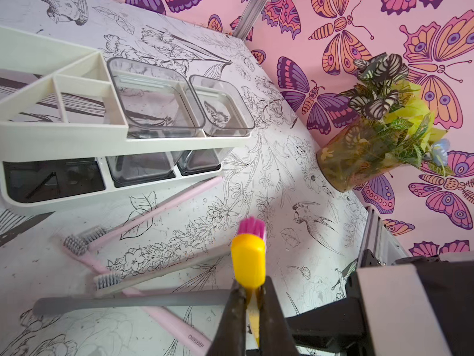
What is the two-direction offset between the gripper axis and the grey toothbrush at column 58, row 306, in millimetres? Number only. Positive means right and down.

[-156, 72]

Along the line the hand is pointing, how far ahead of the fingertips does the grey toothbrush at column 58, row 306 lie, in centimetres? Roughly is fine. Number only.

4

